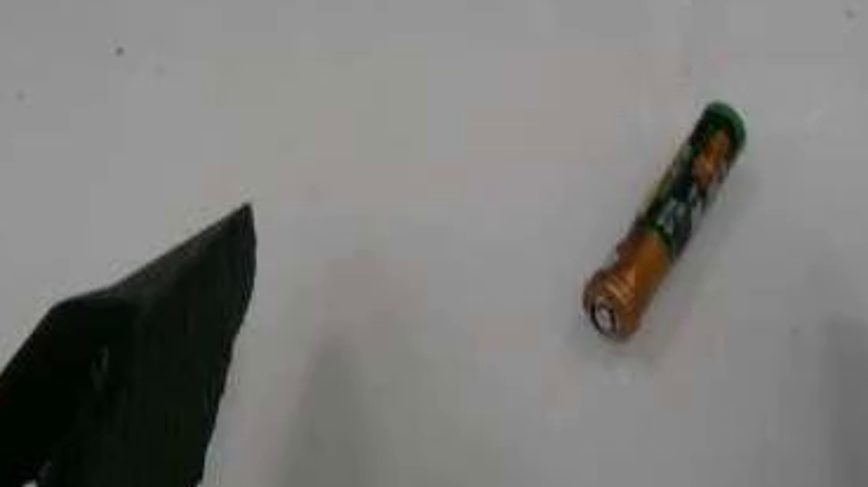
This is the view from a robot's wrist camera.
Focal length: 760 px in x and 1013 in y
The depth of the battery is 12.8 cm.
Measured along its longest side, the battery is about 4.2 cm.
